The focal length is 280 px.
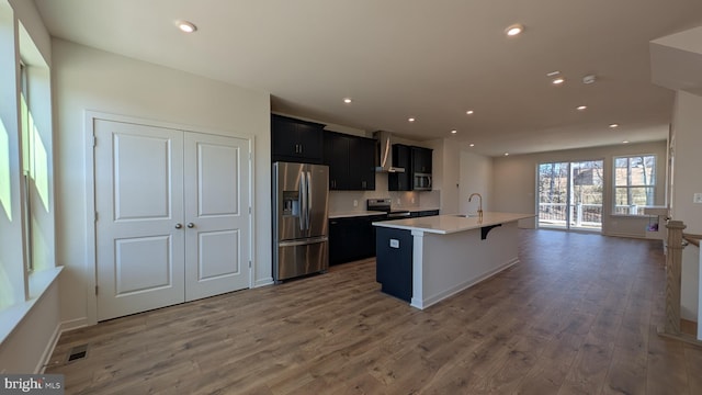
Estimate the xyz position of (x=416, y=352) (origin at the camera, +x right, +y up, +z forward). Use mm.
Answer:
(524, -1246, 2260)

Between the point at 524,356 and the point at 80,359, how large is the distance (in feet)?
11.3

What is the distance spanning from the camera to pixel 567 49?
2.59 m

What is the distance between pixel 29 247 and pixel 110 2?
210 cm

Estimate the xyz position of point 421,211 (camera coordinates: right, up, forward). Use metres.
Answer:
(1.63, -0.32, 6.50)

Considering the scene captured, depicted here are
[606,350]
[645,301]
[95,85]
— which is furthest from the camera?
[645,301]

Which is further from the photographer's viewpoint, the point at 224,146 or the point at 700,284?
the point at 224,146

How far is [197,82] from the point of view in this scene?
3238 millimetres

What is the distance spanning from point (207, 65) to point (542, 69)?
11.7ft

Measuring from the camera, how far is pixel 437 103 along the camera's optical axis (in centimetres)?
421

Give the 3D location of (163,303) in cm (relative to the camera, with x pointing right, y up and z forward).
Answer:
(-205, -116, 308)

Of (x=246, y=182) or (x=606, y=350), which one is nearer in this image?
(x=606, y=350)

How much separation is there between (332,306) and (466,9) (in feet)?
9.86

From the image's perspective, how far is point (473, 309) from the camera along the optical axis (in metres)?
3.07

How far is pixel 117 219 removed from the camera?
2811 millimetres

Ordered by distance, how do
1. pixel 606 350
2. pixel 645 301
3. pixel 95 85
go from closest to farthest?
pixel 606 350
pixel 95 85
pixel 645 301

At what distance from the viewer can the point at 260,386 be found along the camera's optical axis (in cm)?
187

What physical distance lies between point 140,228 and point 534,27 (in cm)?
408

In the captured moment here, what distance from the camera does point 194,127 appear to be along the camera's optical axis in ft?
10.6

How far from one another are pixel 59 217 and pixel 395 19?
337 centimetres

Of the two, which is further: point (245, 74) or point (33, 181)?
point (245, 74)

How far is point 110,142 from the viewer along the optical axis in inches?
108

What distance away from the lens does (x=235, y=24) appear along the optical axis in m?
2.27
